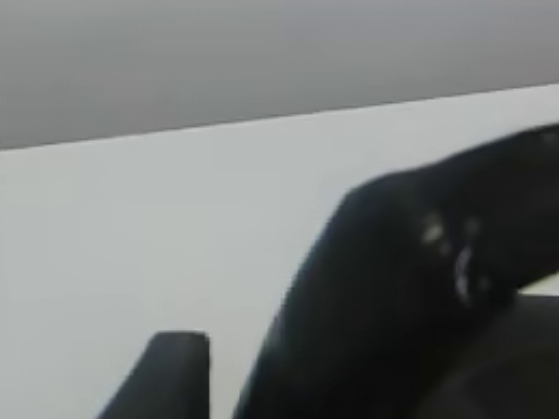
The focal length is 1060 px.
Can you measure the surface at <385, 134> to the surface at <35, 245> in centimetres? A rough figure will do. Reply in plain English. roughly 17 cm
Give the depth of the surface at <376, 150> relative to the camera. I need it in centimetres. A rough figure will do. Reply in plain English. 48 cm or so.
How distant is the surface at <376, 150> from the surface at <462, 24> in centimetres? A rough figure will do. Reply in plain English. They're about 15 cm apart.
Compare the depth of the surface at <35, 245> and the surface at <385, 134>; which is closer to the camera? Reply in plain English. The surface at <35, 245> is nearer.
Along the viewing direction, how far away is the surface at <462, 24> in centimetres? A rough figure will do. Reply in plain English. Its depth is about 60 cm.
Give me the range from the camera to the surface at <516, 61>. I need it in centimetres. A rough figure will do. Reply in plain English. Estimated at 63 cm.
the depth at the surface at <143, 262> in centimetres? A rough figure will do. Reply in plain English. The depth is 41 cm.
